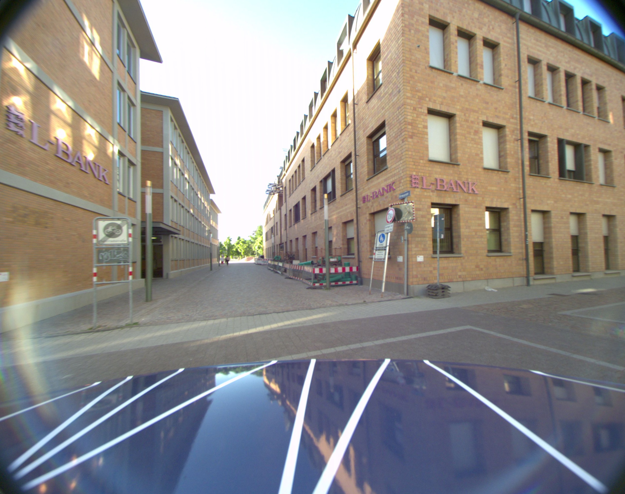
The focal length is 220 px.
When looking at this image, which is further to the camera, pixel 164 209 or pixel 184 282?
pixel 164 209

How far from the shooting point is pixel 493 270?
369 inches

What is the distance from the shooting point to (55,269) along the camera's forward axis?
6.65m

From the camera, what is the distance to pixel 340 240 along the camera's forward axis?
13.6m

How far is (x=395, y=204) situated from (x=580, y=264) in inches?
478

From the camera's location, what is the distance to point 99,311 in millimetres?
7327

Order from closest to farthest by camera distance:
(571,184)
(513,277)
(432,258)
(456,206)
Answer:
(432,258) < (456,206) < (513,277) < (571,184)

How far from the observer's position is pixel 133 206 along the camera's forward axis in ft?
38.1

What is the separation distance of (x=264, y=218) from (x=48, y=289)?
173 feet

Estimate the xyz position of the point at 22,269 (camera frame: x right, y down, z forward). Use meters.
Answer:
(-7.47, 0.51, 5.62)

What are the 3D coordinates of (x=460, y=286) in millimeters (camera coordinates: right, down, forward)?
(5866, 1470, 8774)

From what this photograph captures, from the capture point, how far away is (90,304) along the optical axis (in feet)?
25.6

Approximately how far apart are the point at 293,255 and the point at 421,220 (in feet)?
52.0

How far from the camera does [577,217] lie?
1194 cm

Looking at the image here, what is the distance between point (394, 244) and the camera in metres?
8.81

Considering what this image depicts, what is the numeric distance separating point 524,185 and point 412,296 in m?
7.67

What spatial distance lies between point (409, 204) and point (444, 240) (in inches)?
69.1

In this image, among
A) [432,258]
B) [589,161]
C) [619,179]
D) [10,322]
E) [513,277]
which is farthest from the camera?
[619,179]

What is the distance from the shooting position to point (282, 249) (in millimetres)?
33811

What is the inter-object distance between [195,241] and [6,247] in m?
22.3

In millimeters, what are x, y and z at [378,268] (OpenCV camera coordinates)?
(2918, 845, 9847)

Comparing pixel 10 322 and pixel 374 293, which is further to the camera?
pixel 374 293
